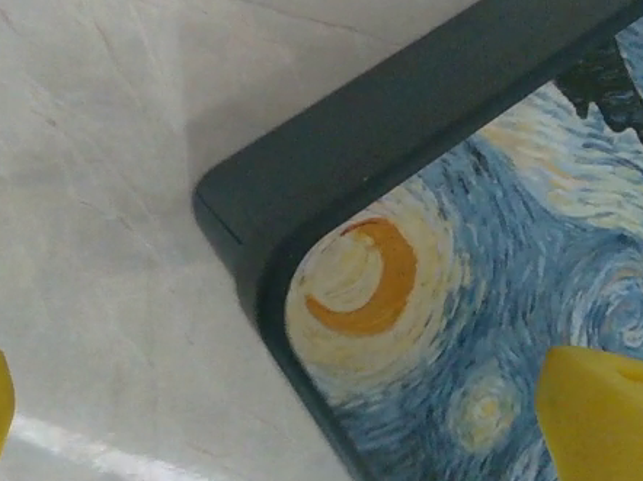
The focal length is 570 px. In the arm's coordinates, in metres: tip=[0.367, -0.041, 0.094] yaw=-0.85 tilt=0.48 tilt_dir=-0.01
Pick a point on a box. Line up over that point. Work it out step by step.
Box: pixel (496, 246)
Where the gripper would land: (274, 377)
Error right in the picture ≈ 0.039 m
Error up in the picture ≈ 0.020 m
Picture right, in the arm's axes = (cos(yaw), sin(yaw)) = (cos(-0.85), sin(-0.85)) = (0.660, -0.751)
Picture up, in the arm's axes = (-sin(yaw), cos(yaw)) = (0.751, 0.660)
Move = error right × picture right + error up × picture up = 0.039 × (0.660, -0.751) + 0.020 × (0.751, 0.660) = (0.041, -0.016) m
Goal = tip + move = (0.367, -0.041) + (0.041, -0.016) = (0.408, -0.057) m
Length of the move = √(0.041² + (-0.016)²) = 0.044 m
Lined up before the move (within 0.02 m)? 0.044 ≥ 0.02, so no
